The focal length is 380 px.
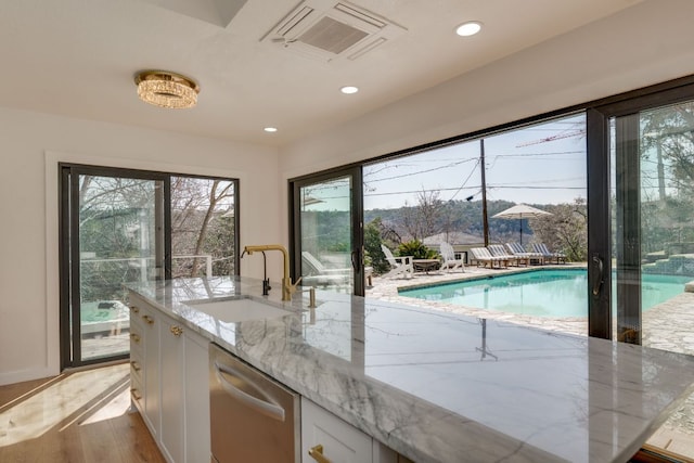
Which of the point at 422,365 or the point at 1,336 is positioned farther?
the point at 1,336

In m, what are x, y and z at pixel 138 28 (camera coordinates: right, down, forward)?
(-1.13, -1.10, 2.08)

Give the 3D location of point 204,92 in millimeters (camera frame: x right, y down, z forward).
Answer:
(-1130, -1100, 3045)

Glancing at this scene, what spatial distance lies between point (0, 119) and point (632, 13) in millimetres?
4626

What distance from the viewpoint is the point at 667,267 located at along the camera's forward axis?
1.93 meters

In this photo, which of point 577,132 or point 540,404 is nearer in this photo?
point 540,404

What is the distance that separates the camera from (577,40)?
217 centimetres

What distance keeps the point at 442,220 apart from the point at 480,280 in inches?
66.2

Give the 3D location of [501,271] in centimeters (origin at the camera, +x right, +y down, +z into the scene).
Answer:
(361, 94, 898)

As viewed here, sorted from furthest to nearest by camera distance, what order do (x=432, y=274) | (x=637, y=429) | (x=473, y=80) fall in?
(x=432, y=274), (x=473, y=80), (x=637, y=429)

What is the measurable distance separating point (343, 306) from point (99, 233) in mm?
3144

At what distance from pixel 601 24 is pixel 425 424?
2.36 meters

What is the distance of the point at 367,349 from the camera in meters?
1.12

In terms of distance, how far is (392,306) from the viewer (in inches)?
71.1

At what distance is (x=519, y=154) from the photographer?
640 cm

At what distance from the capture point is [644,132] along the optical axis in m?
2.01

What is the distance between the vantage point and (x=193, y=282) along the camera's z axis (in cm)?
286

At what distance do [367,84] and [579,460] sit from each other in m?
2.76

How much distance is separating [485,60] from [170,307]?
242 cm

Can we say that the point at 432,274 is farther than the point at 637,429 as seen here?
Yes

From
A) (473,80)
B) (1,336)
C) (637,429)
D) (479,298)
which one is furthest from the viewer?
(479,298)

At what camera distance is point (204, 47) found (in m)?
2.29

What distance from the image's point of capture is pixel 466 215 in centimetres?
895
